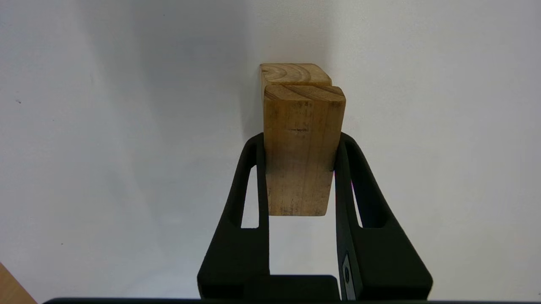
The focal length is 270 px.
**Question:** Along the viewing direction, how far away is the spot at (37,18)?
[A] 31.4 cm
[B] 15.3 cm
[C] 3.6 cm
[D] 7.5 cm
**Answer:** [B] 15.3 cm

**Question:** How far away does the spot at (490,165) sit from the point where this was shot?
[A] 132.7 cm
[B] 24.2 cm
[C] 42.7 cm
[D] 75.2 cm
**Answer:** [B] 24.2 cm

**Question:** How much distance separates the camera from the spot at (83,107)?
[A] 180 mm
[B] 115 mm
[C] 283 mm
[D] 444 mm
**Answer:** [A] 180 mm

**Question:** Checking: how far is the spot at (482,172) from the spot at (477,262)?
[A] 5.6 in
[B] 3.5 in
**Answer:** [A] 5.6 in

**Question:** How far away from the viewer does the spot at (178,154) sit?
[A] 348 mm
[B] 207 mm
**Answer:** [B] 207 mm

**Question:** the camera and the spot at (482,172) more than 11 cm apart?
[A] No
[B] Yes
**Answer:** [B] Yes

